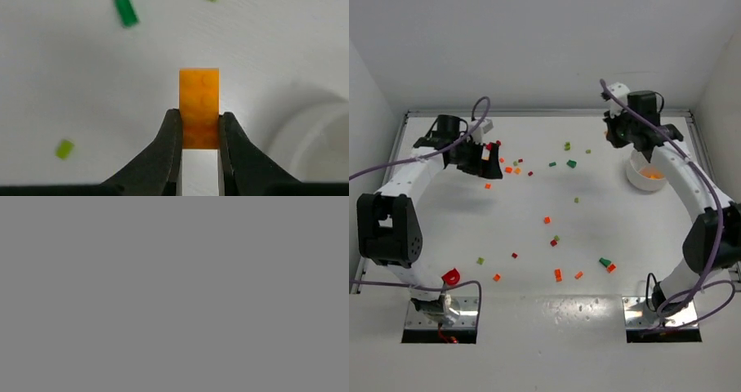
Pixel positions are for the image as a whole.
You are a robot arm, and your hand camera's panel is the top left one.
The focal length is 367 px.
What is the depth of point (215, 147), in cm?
14.2
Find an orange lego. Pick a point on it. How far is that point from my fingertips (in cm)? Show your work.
Where the fingertips would meet: at (202, 116), depth ≈ 14.9 cm
Orange lego: at (200, 90), depth ≈ 14.2 cm
Forward = object depth - fingertip depth = 14.2 - 14.9 = -0.7 cm
Right of the fingertips ≈ -0.1 cm
Down from the fingertips ≈ -1.1 cm
Straight-line distance = sqrt(forward^2 + right^2 + down^2) = sqrt((-0.7)^2 + (-0.1)^2 + (-1.1)^2) = 1.3 cm
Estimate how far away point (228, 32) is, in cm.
38.0
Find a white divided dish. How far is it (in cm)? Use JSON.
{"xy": [325, 116], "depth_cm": 29.3}
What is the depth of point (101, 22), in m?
0.36
